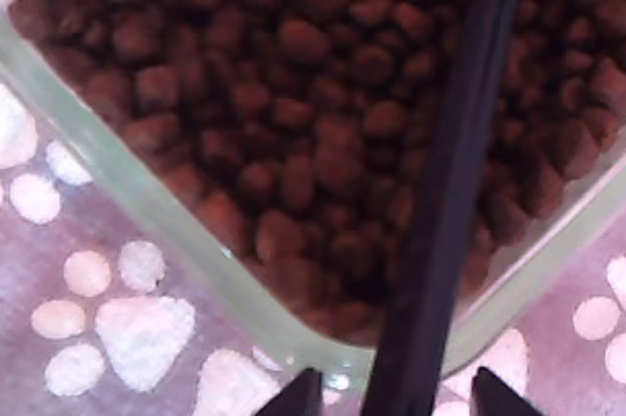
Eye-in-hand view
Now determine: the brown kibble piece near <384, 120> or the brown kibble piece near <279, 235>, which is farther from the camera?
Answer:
the brown kibble piece near <384, 120>
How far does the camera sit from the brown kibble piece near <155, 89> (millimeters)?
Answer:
163 mm
